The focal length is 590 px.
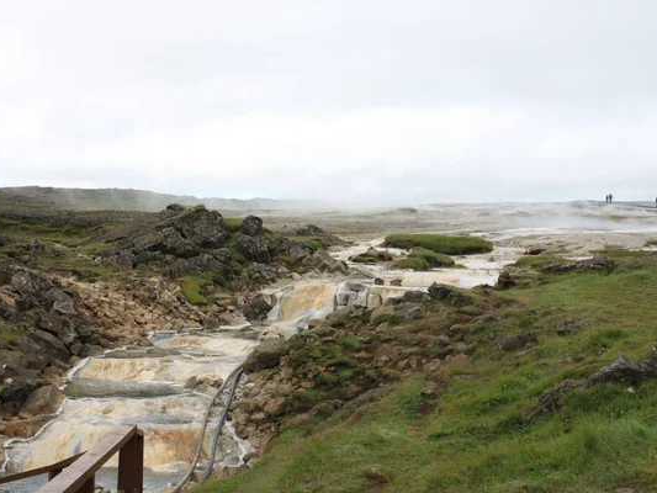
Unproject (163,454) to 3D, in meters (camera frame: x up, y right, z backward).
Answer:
(-5.73, -4.56, -16.18)

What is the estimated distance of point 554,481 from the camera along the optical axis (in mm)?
8212

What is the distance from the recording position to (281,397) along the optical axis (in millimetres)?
18068

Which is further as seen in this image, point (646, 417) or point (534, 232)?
point (534, 232)

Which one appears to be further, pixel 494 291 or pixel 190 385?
pixel 494 291

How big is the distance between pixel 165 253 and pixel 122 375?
66.5 feet

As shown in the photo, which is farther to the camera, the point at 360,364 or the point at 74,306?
the point at 74,306

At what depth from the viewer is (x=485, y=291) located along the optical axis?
85.5 ft

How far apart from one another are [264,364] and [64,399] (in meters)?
6.87

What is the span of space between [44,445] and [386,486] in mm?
11162

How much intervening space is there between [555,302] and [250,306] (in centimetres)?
1757

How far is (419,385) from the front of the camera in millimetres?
15308

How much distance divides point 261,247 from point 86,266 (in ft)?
41.4

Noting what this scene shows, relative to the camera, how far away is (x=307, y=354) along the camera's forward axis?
2030cm

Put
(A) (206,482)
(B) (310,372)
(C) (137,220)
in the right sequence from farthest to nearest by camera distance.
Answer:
1. (C) (137,220)
2. (B) (310,372)
3. (A) (206,482)

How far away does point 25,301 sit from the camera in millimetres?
26171

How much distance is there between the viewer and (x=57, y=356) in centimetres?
2351

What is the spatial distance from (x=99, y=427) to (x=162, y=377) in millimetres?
5134

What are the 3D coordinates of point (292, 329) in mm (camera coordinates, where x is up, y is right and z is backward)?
(-4380, -1884, -30984)

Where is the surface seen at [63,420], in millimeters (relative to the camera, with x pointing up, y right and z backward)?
(-5378, -8169, -18012)

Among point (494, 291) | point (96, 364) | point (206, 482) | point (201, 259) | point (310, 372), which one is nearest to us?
point (206, 482)

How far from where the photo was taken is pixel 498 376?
14.1m

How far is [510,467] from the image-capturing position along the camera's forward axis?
9073 millimetres
